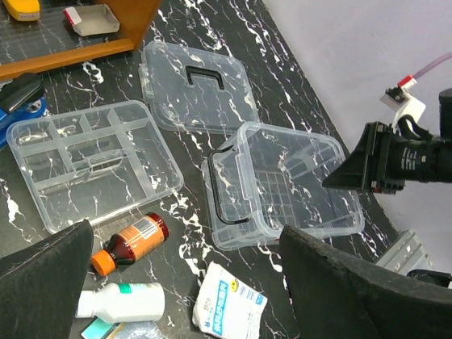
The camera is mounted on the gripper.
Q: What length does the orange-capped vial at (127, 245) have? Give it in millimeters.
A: 101 millimeters.
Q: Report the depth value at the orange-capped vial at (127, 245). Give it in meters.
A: I'd estimate 0.382 meters.
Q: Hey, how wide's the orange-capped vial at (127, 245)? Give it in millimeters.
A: 41 millimeters, roughly.
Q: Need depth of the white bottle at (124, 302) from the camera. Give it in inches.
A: About 14.1 inches from the camera.
